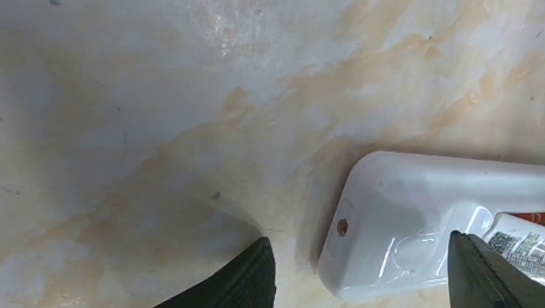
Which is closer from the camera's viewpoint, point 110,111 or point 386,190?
point 110,111

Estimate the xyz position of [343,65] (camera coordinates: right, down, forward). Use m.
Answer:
(0.019, -0.024, 0.138)

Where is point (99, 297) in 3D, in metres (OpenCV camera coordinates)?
(-0.041, 0.035, 0.134)

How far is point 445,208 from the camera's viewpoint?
0.513 ft

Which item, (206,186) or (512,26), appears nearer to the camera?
(206,186)

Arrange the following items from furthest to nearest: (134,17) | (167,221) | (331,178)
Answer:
(331,178), (167,221), (134,17)

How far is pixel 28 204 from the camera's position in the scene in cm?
11.6

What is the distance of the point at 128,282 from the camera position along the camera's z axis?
0.136 meters

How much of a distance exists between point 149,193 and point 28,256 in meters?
0.028

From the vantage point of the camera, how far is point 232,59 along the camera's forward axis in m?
0.122

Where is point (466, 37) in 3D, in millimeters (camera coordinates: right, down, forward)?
(61, -37, 156)

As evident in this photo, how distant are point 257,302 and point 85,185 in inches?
1.79

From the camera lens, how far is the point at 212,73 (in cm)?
12.2

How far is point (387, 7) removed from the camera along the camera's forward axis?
0.448 ft

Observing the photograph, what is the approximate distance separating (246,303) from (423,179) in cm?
6.9

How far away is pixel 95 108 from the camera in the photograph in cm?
11.3

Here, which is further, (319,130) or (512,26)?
(512,26)

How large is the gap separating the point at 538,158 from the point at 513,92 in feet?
0.154

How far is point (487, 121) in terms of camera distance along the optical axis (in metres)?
0.179

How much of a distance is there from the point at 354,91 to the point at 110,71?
0.063 m

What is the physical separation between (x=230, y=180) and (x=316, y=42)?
4.1cm

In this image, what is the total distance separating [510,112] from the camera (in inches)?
7.25

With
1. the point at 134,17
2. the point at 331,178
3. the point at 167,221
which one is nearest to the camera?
the point at 134,17
